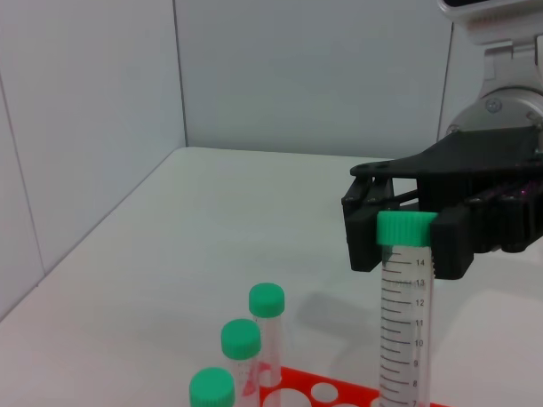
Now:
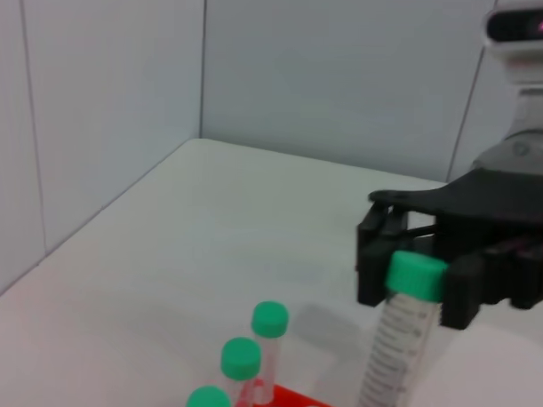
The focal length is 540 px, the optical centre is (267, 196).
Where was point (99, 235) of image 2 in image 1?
[96, 250]
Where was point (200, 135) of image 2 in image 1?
[186, 144]
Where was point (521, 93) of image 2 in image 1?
[486, 53]
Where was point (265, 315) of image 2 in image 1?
[261, 295]
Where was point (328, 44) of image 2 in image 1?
[301, 39]
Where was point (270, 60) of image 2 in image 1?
[247, 62]
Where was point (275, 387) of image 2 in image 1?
[282, 369]
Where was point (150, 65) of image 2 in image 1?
[127, 78]
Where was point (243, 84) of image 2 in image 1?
[223, 89]
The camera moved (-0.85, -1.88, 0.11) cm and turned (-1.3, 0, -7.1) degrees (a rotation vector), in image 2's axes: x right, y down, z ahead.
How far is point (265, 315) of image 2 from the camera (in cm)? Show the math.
Match in image 1: (261, 295)
Lens distortion: small
Without the rotation = (261, 295) rotated by (1.3, 0, 7.1) degrees = (250, 281)
Shift in y = 281 - 315 = -34 px
Pixels from centre = 281 - 196 = 85 px
Depth = (focal length * move down - pixels from centre * move ahead) / shift = (540 * (-1.88) - 85 * 0.11) / (-34) = (-1015.2 - 9.35) / (-34) = -1024.55 / (-34) = 30.1 cm
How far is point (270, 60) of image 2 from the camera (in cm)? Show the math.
Match in image 1: (247, 62)
Lens distortion: small
Without the rotation = (247, 62) rotated by (1.3, 0, 7.1) degrees = (264, 47)
Shift in y = 47 - 60 = -13 px
Pixels from centre = 47 - 196 = -149 px
Depth = (focal length * move down - pixels from centre * move ahead) / shift = (540 * (-1.88) - (-149) * 0.11) / (-13) = (-1015.2 - (-16.39)) / (-13) = -998.81 / (-13) = 76.8 cm
